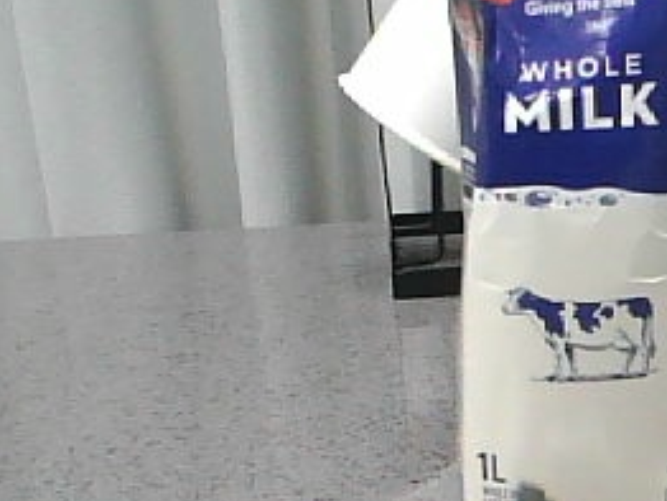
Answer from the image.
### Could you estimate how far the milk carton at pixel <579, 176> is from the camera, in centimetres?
29.7 cm, roughly.

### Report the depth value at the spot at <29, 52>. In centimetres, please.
That's 78.0 cm.

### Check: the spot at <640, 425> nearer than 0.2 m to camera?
No.

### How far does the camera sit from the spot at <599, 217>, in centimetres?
Somewhere near 29.9 cm.

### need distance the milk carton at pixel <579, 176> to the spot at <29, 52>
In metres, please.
About 0.546 m apart.

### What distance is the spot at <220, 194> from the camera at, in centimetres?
It's 81.1 cm away.

